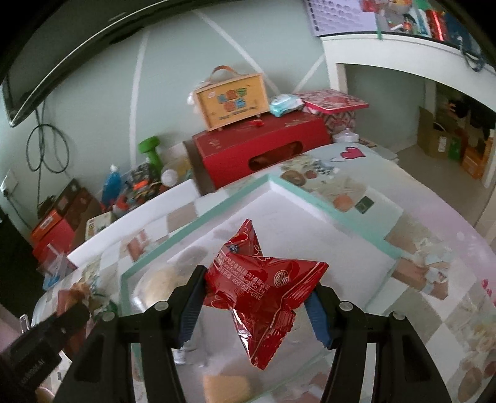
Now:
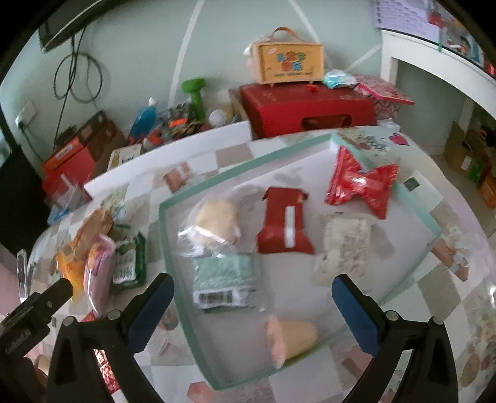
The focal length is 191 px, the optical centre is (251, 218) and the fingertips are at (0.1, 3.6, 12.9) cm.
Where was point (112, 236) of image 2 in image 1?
[91, 304]
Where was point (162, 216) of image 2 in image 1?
[125, 286]
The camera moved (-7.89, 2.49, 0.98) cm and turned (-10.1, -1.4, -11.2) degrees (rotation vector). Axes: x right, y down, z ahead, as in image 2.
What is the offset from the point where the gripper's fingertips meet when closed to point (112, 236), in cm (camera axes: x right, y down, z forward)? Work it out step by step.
In image 1: (91, 304)
Lens distortion: too large to triangulate
Estimated depth ≈ 23.2 cm
Right of the camera ≈ -21.0 cm
Down from the camera ≈ 2.6 cm
From the fingertips = (right, down, depth) − fingertips = (-21.0, 2.6, 23.2) − (0.1, 3.6, 12.9) = (-21.1, -1.0, 10.3) cm
Would closing now pinch that exact spot? no
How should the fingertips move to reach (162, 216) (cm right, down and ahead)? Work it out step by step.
In image 1: (125, 286)
Lens distortion: too large to triangulate
Estimated depth ≈ 23.3 cm
Right of the camera ≈ -11.7 cm
Down from the camera ≈ -0.3 cm
From the fingertips = (right, down, depth) − fingertips = (-11.7, -0.3, 23.3) − (0.1, 3.6, 12.9) = (-11.8, -3.9, 10.4) cm
Would closing now pinch that exact spot? no
